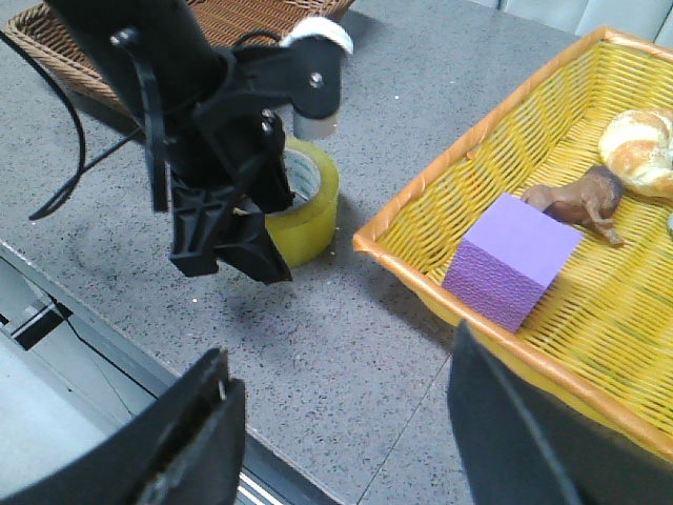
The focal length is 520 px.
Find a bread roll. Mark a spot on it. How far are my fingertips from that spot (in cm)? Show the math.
Where the fingertips would meet: pixel (346, 382), depth ≈ 11.7 cm
Bread roll: pixel (637, 147), depth ≈ 43.8 cm
Ahead = object depth − fingertip depth = 43.8 − 11.7 = 32.1 cm
Right of the fingertips ≈ 25.2 cm
Down from the fingertips ≈ -10.9 cm
Straight-line distance = √(ahead² + right² + down²) = √(32.1² + 25.2² + (-10.9)²) = 42.2 cm
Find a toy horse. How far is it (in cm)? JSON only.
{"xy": [579, 201], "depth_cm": 41.9}
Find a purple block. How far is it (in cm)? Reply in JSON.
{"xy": [512, 261], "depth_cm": 32.5}
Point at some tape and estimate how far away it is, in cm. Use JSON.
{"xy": [317, 205], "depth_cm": 38.9}
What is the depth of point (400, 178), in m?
0.483
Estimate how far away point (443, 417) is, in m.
0.336
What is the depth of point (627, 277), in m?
0.404
